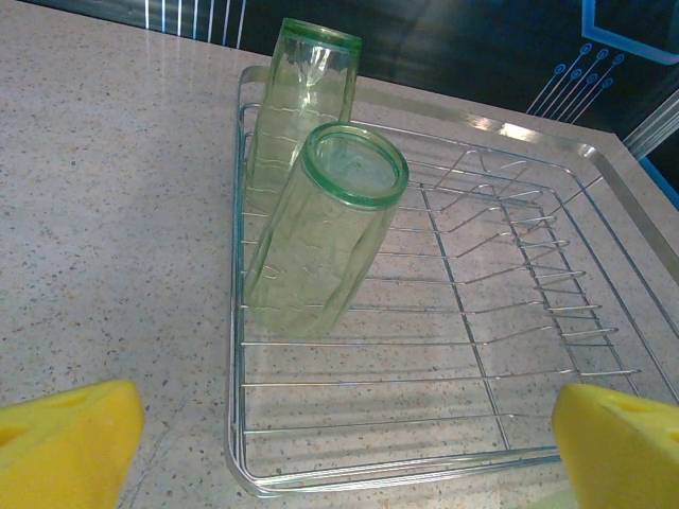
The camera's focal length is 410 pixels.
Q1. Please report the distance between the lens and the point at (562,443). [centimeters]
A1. The point at (562,443) sits about 9.0 cm away.

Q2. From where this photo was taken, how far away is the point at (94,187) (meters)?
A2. It's roughly 0.351 m from the lens.

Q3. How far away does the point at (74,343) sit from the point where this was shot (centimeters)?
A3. 27.5 cm, roughly.

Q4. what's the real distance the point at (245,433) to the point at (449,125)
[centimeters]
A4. About 51.1 cm.

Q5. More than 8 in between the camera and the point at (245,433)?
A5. yep

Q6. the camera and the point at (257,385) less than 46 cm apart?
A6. yep

